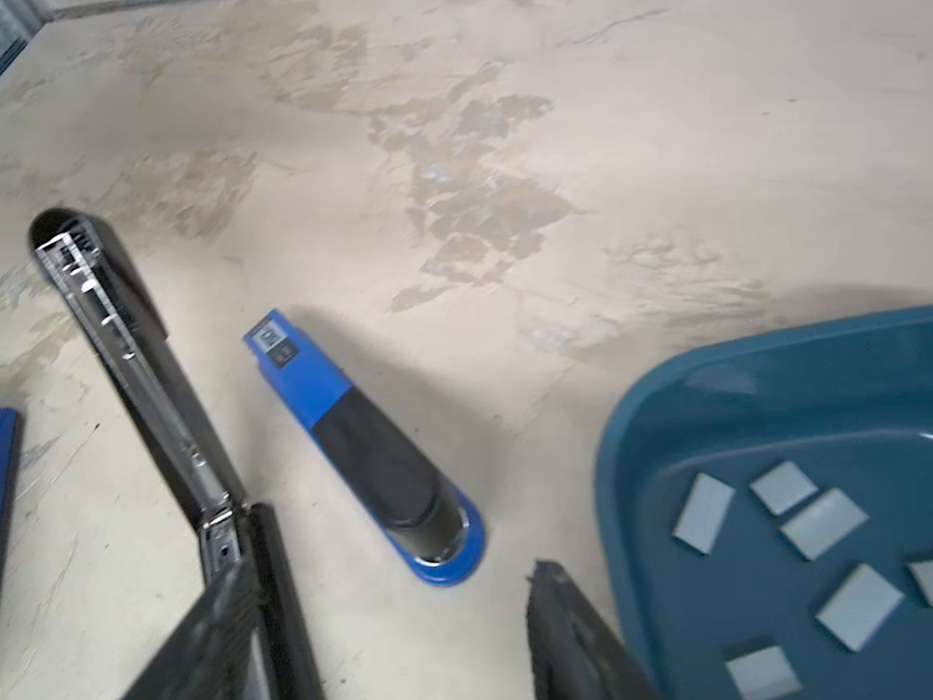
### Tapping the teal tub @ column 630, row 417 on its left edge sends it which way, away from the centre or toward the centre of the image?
away from the centre

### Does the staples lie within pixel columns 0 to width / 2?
no

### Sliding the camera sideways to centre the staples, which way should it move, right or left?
right

